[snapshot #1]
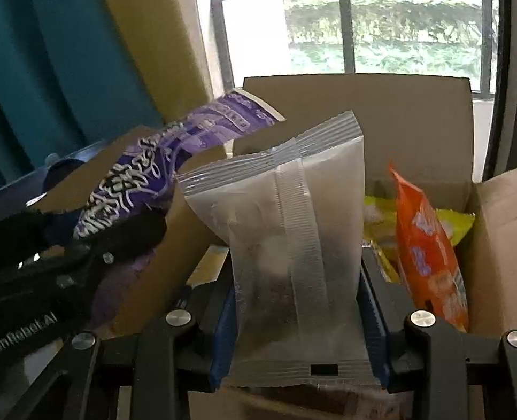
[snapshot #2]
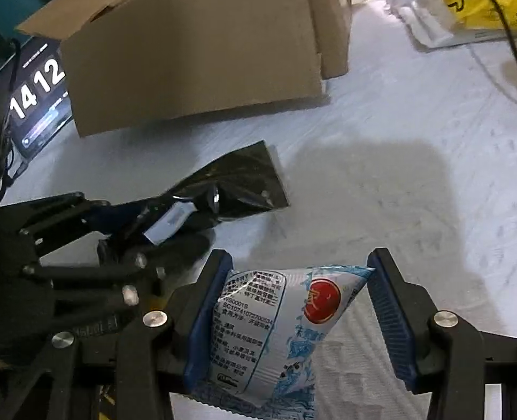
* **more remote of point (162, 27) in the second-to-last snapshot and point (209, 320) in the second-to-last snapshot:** Point (162, 27) in the second-to-last snapshot
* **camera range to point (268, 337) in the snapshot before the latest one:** 10.9 centimeters
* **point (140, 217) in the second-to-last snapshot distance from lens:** 16.1 centimeters
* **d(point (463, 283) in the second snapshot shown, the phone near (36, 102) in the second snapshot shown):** 62.3 centimeters
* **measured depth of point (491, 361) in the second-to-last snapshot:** 6.3 centimeters
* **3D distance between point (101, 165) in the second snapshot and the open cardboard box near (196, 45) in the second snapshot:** 18.6 centimeters
